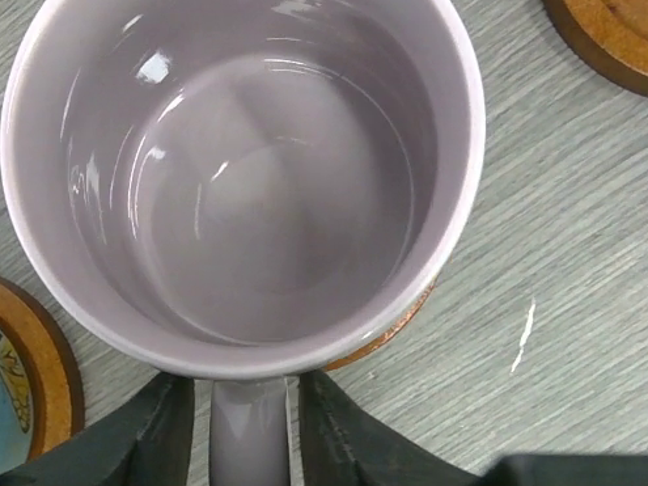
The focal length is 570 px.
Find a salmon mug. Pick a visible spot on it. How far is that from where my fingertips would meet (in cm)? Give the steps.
Where the fingertips would meet: pixel (244, 378), depth ≈ 14.9 cm
Salmon mug: pixel (244, 129), depth ≈ 13.9 cm
Ahead = object depth - fingertip depth = 13.9 - 14.9 = -1.0 cm
Right of the fingertips ≈ 0.0 cm
Down from the fingertips ≈ -6.2 cm
Total distance = √(ahead² + right² + down²) = √((-1.0)² + 0.0² + (-6.2)²) = 6.3 cm
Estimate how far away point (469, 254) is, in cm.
18.9
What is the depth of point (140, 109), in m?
0.135
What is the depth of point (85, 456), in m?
0.084
